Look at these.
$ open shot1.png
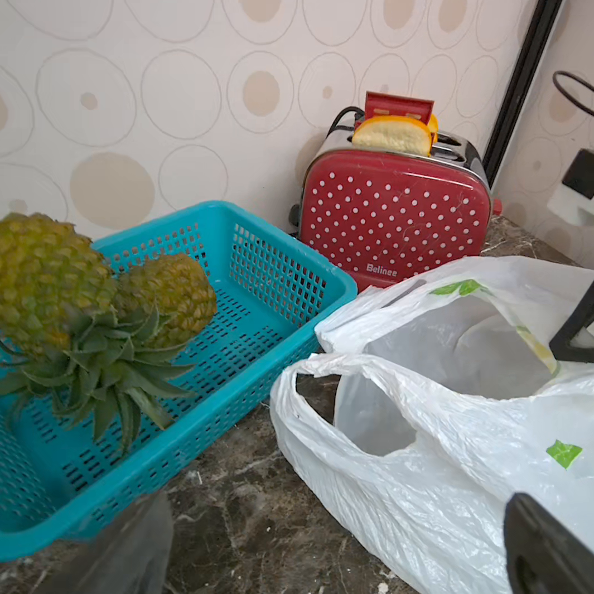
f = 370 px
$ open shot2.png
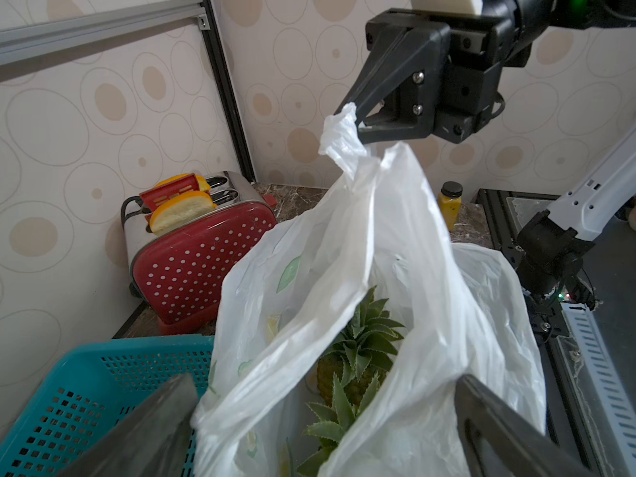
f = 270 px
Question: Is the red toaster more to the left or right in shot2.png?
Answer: left

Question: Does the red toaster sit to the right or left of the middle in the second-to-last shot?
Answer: right

